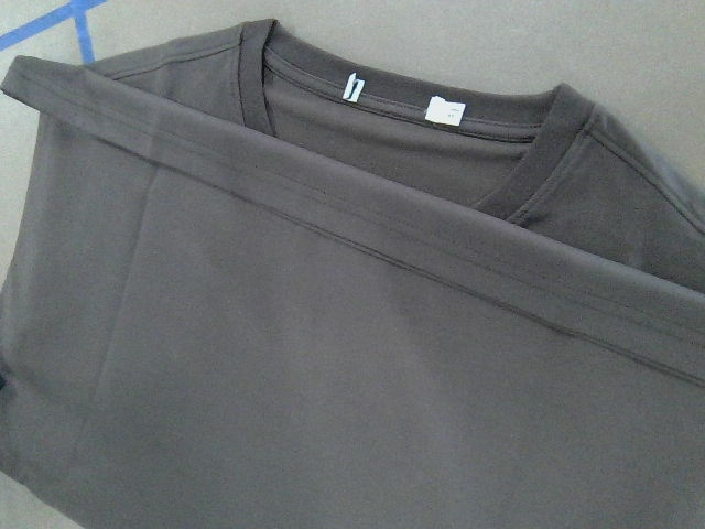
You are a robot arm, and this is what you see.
depth reading for the ribbed collar seen at (530, 182): 10.5 inches
the ribbed collar seen at (530, 182) to pixel (657, 459) dist: 6.0 inches
d(pixel (78, 118), pixel (304, 202)): 7.0 inches
